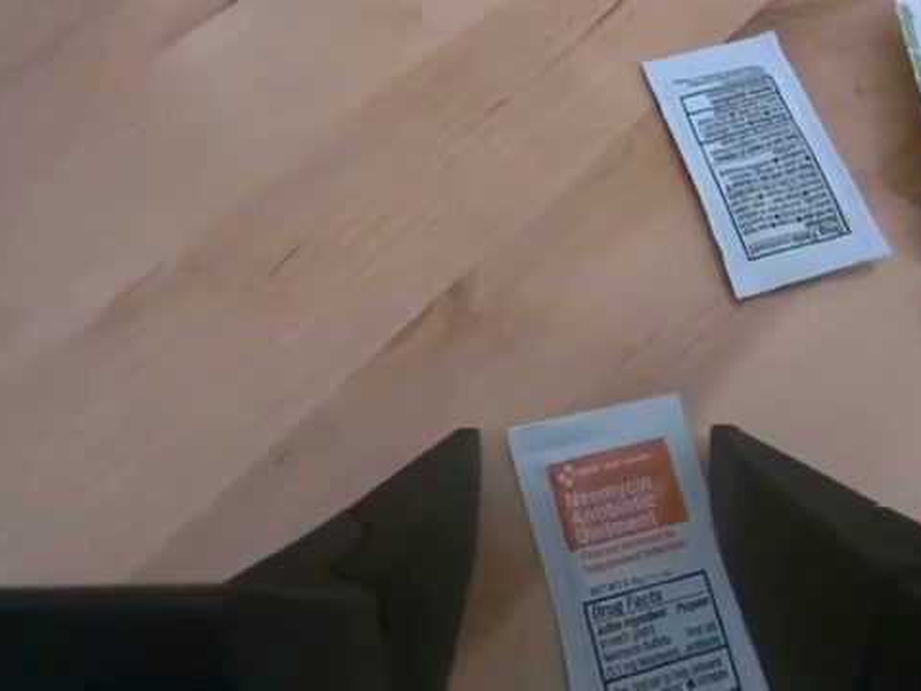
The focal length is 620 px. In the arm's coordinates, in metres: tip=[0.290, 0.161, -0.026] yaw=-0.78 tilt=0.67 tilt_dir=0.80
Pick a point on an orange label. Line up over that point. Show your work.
Orange label: at (616, 494)
Where the gripper would land: (598, 455)
Error right in the picture ≈ 0.004 m
Error up in the picture ≈ -0.006 m
Picture right, in the arm's axes = (cos(yaw), sin(yaw)) = (cos(-0.78), sin(-0.78)) = (0.711, -0.703)
Picture up, in the arm's axes = (-sin(yaw), cos(yaw)) = (0.703, 0.711)
Move = error right × picture right + error up × picture up = 0.004 × (0.711, -0.703) + (-0.006) × (0.703, 0.711) = (-0.001, -0.007) m
New position = tip + move = (0.290, 0.161) + (-0.001, -0.007) = (0.289, 0.154) m
Length of the move = √((-0.001)² + (-0.007)²) = 0.007 m
Lined up to begin with (within 0.02 m)? 0.007 < 0.02, so yes
